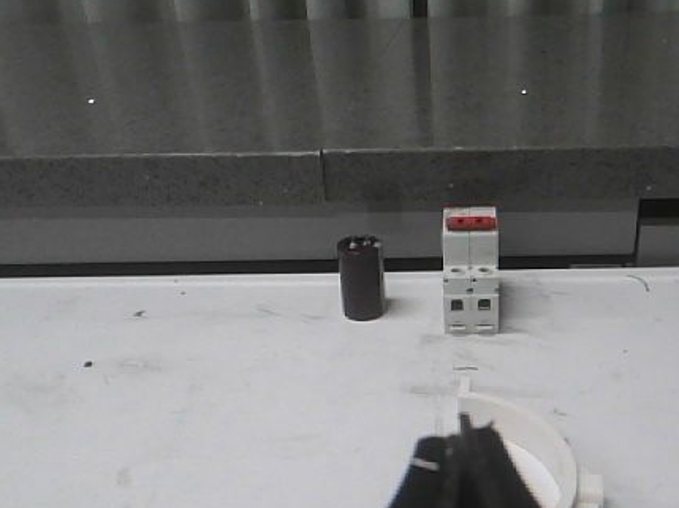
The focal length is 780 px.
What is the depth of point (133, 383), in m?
0.466
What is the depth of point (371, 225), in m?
0.584
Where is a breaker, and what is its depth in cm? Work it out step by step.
Location: (469, 227)
Opposite edges: (444, 270), (498, 269)
Apparent size = √((498 - 444)² + (270 - 269)²) = 54 px
Real size ≈ 3.4 cm
Depth = focal length × real size / apparent size = 780 × 3.4 / 54 = 49.1 cm
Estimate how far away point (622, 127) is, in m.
0.576
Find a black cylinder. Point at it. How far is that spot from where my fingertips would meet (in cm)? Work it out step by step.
Where the fingertips would meet: pixel (467, 493), depth ≈ 11.7 cm
Black cylinder: pixel (360, 254), depth ≈ 50.2 cm
Forward = object depth - fingertip depth = 50.2 - 11.7 = 38.5 cm
Right of the fingertips ≈ -6.0 cm
Down from the fingertips ≈ -4.8 cm
Straight-line distance = √(forward² + right² + down²) = √(38.5² + (-6.0)² + (-4.8)²) = 39.3 cm
